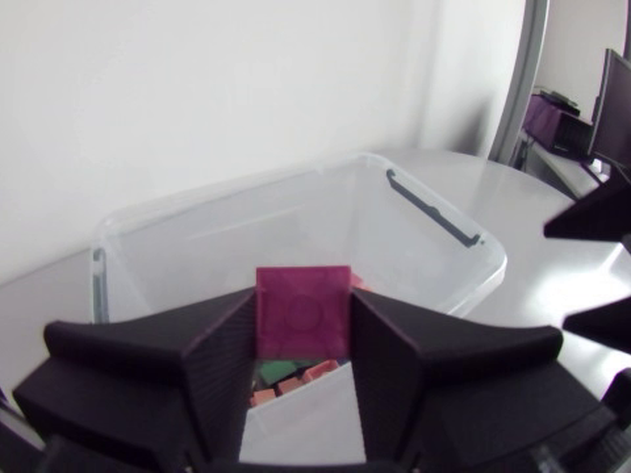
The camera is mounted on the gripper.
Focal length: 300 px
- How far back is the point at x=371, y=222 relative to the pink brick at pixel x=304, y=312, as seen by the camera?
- 9.6 inches.
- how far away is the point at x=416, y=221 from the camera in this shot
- 11.1 inches.
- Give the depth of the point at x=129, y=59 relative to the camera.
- 11.5 inches.
